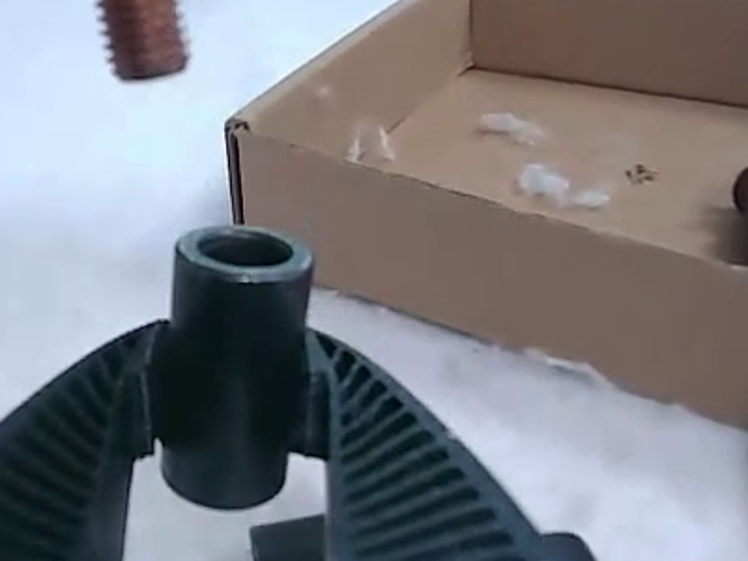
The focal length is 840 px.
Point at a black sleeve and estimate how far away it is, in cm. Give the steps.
Position in the image: (238, 425)
Endpoints: (224, 507), (234, 227)
Span in the image = sqrt((234 - 224)^2 + (507 - 227)^2) = 280 px
Actual span: about 4.3 cm
Distance = focal length * actual span / span in the image = 840 * 4.3 / 280 = 12.9 cm
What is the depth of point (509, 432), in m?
0.180
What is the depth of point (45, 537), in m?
0.087
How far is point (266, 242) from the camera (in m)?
0.135
